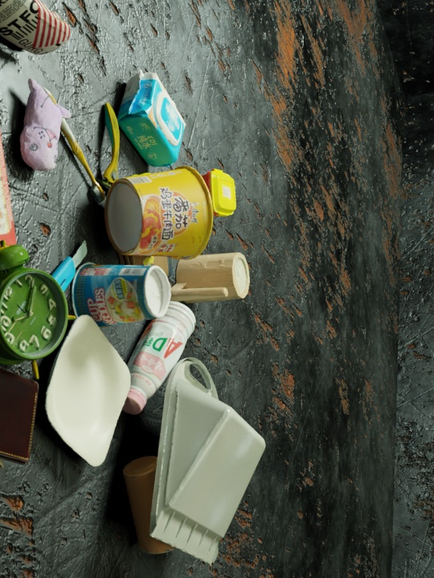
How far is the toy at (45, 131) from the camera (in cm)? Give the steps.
Edges: (44, 88), (32, 169)
Real size parallel to the image plane: about 10.3 cm
Apparent size = sqrt((44 - 32)^2 + (169 - 88)^2) = 82 px
Focal length: about 740 px
Distance = focal length * real size / apparent size = 740 * 10.3 / 82 = 93.0 cm
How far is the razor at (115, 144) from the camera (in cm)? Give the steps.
Edges: (111, 104), (109, 188)
Real size parallel to the image plane: about 12.2 cm
Apparent size = sqrt((111 - 109)^2 + (188 - 104)^2) = 84 px
Distance = focal length * real size / apparent size = 740 * 12.2 / 84 = 107.5 cm
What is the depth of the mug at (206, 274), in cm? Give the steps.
Edges: (171, 287), (250, 281)
Real size parallel to the image plane: about 13.3 cm
Apparent size = sqrt((250 - 171)^2 + (287 - 281)^2) = 79 px
Distance = focal length * real size / apparent size = 740 * 13.3 / 79 = 124.6 cm
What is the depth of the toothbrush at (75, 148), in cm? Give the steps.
Edges: (49, 90), (103, 204)
Real size parallel to the image plane: about 17.1 cm
Apparent size = sqrt((103 - 49)^2 + (204 - 90)^2) = 126 px
Distance = focal length * real size / apparent size = 740 * 17.1 / 126 = 100.4 cm
